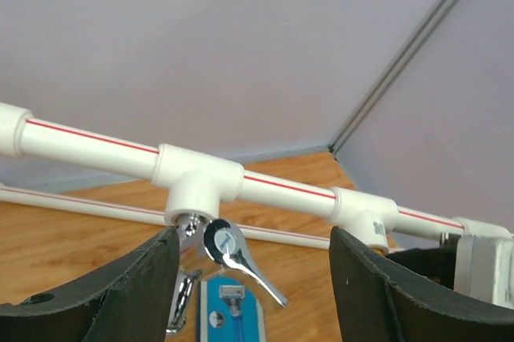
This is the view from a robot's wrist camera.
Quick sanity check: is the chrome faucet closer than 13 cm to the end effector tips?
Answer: yes
